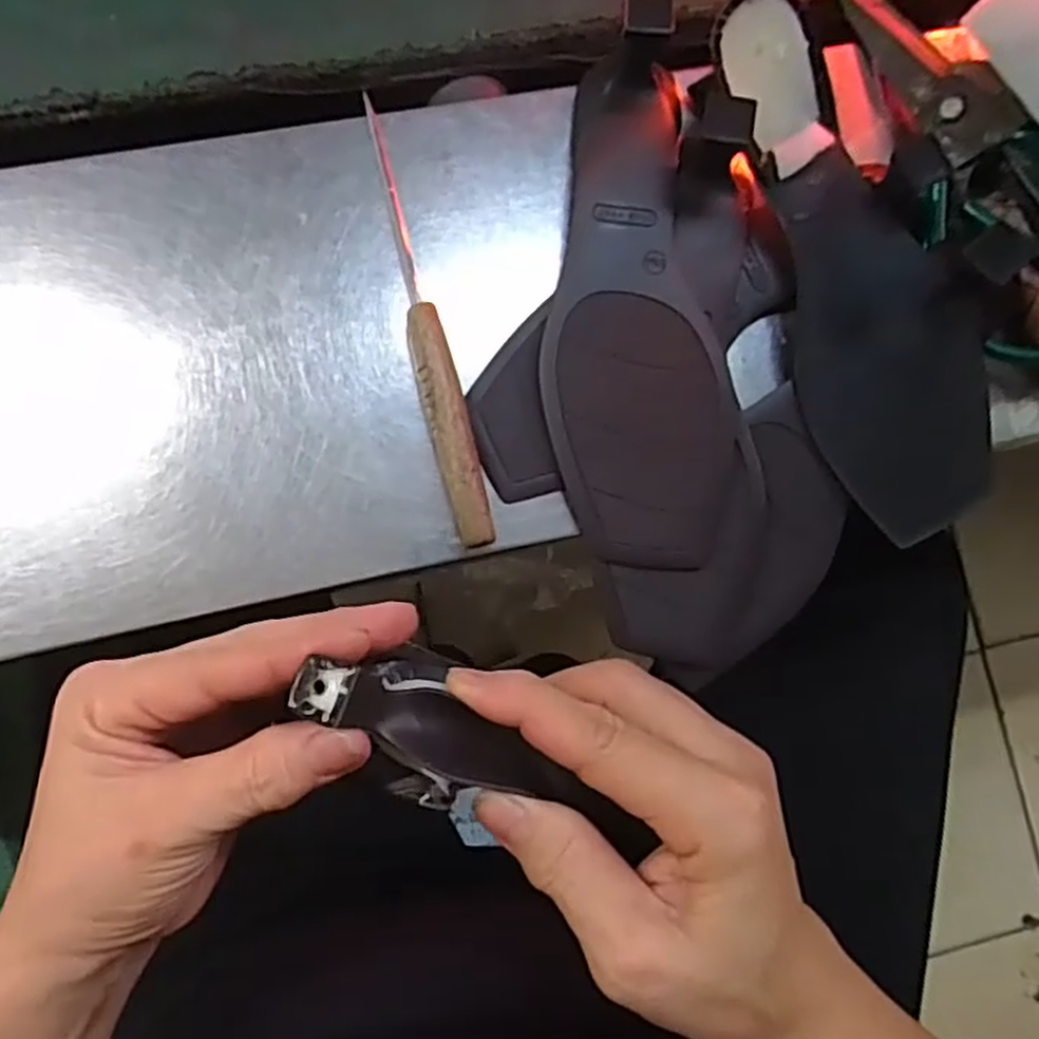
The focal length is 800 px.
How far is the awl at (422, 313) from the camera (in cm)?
33.2
